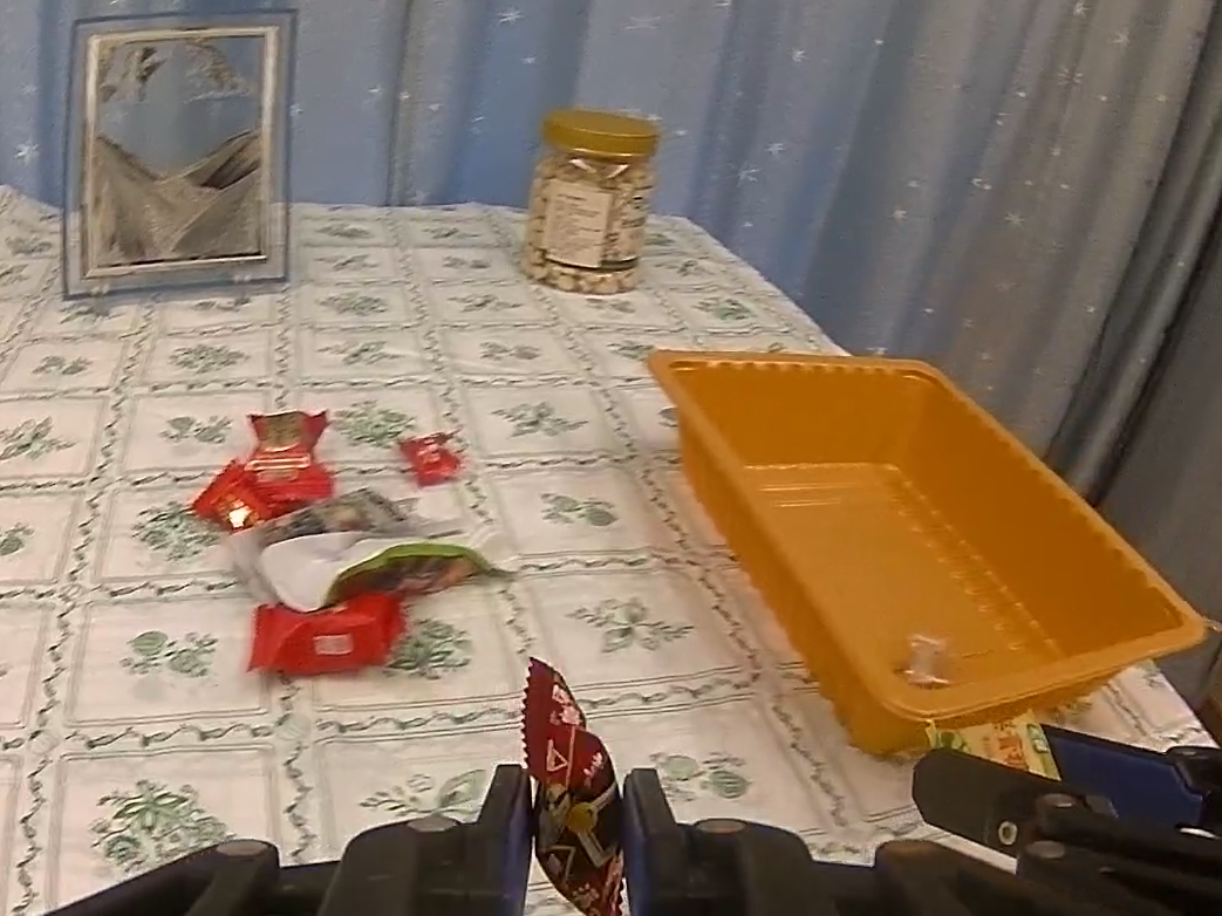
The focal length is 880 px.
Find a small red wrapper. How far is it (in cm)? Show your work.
Position in the image: (340, 638)
Edge pixels: (253, 644), (403, 626)
Span in pixels = sqrt((403 - 253)^2 + (644 - 626)^2) = 151 px
Physical span ≈ 6.1 cm
Depth = focal length * physical span / span in pixels = 880 * 6.1 / 151 = 35.5 cm
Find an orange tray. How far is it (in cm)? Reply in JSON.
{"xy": [880, 506], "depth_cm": 50.9}
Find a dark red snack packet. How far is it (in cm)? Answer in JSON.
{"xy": [574, 781], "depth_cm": 14.1}
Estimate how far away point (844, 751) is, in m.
0.35
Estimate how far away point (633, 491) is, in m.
0.48
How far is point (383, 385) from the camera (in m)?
0.52
